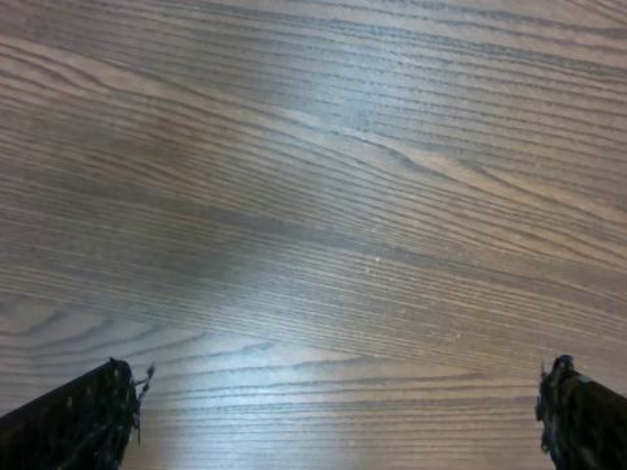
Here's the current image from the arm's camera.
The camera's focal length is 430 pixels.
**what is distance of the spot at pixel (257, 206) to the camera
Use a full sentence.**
The distance from the camera to the spot at pixel (257, 206) comes out to 289 millimetres.

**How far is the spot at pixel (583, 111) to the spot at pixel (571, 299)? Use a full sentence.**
In the real scene, the spot at pixel (583, 111) and the spot at pixel (571, 299) are separated by 153 millimetres, point to point.

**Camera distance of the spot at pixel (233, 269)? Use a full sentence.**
The image puts the spot at pixel (233, 269) at a depth of 299 millimetres.

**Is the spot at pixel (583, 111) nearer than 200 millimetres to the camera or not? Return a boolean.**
False

